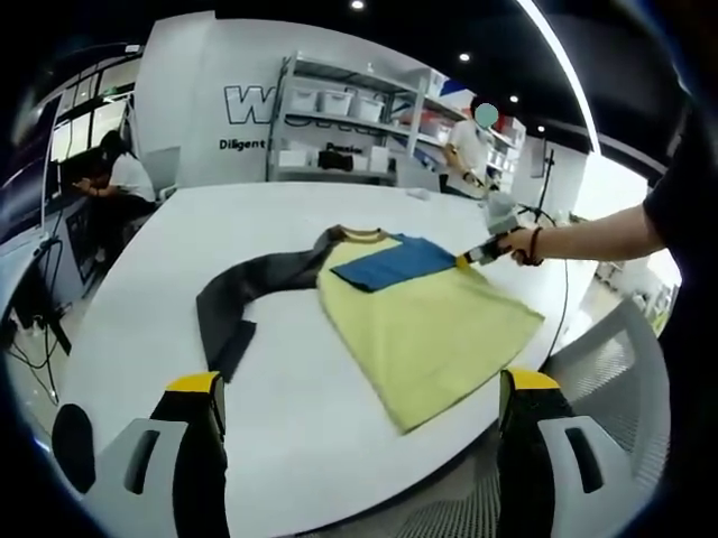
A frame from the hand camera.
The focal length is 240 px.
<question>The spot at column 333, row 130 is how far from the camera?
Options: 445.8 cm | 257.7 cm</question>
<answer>257.7 cm</answer>
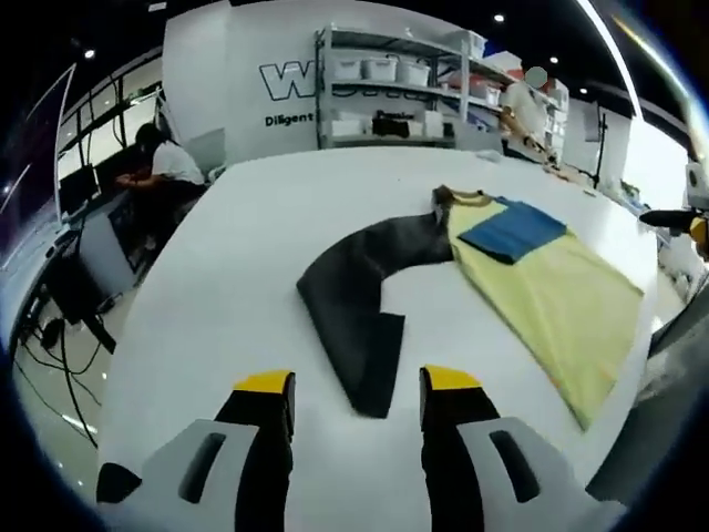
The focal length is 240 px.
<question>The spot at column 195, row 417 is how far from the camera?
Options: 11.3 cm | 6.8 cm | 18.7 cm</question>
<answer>11.3 cm</answer>
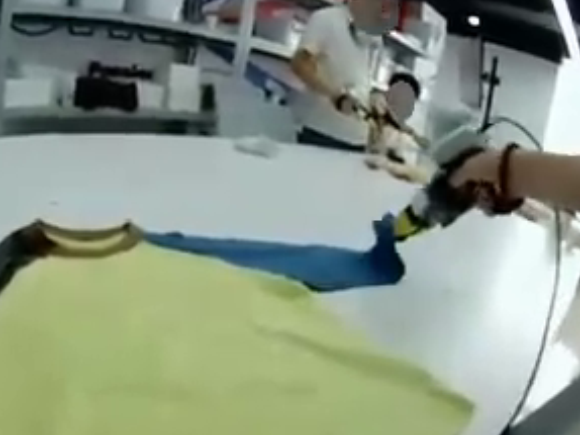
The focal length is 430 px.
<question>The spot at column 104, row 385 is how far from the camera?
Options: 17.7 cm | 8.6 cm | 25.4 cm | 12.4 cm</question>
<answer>25.4 cm</answer>
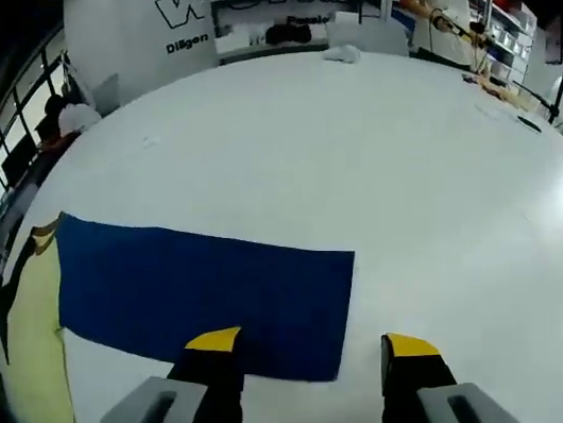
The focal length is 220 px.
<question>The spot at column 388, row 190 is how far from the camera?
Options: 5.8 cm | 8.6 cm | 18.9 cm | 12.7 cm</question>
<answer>18.9 cm</answer>
